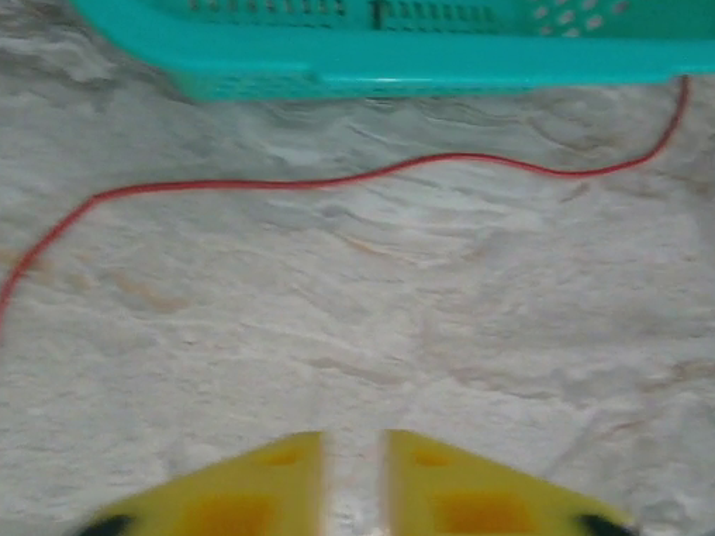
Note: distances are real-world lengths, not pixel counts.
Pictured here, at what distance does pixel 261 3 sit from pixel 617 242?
23.3cm

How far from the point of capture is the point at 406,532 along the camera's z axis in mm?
65

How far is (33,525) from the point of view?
197 mm

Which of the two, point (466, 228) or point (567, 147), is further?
point (567, 147)

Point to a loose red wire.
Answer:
(311, 182)

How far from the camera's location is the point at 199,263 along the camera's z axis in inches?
9.14

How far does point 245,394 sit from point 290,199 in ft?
0.289

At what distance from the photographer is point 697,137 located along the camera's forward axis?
35.8cm

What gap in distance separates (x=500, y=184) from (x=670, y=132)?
5.48 inches

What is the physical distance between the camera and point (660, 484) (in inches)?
11.97

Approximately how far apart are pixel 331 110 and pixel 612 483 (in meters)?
0.241

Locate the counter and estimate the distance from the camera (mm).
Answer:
[311,322], 246 mm

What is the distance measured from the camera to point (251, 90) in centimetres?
23.2

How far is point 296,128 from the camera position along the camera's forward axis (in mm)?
257

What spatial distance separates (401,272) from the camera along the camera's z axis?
266 mm

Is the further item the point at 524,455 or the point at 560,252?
the point at 560,252

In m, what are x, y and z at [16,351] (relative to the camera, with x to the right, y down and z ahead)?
(-0.128, 0.031, 0.203)

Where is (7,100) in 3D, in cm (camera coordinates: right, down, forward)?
(-13.9, -6.7, 21.3)

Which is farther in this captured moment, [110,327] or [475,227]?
[475,227]
